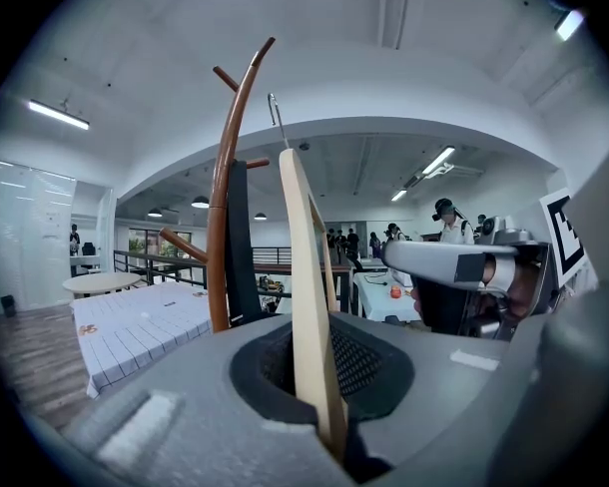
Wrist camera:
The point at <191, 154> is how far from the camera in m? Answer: around 1.298 m
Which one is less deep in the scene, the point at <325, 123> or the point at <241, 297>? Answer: the point at <241, 297>
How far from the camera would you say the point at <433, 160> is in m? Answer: around 2.282 m
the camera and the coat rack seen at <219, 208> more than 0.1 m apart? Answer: yes
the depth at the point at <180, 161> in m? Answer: around 1.381 m
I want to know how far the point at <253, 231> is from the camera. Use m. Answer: around 5.891 m
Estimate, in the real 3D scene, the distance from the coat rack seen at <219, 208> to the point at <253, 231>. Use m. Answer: around 5.998 m
